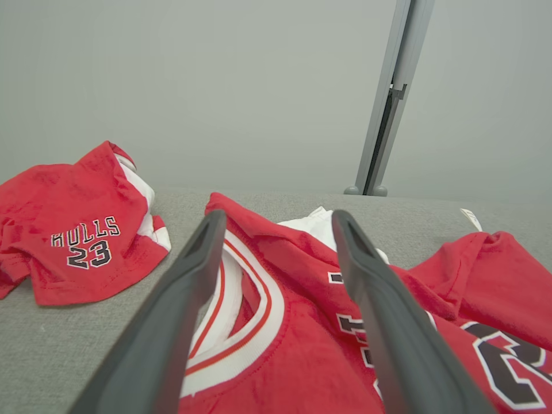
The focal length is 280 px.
Q1. In the actual world, the surface at (512,310) is how far from the garment at (300,345)?
Options: 0.325 m | 1.080 m | 0.179 m | 0.593 m
A1. 0.179 m

Q2. How much is the distance from the surface at (22,30) to the surface at (76,386)?
Options: 1.434 m | 0.720 m
A2. 0.720 m

Q3. From where this photo was taken, how far away is the surface at (378,96)?
Options: 0.193 m | 0.430 m | 0.641 m | 0.288 m
A3. 0.641 m

Q4. Give me the depth of the garment at (300,345).
Options: 0.158 m | 0.021 m | 0.081 m | 0.042 m
A4. 0.158 m

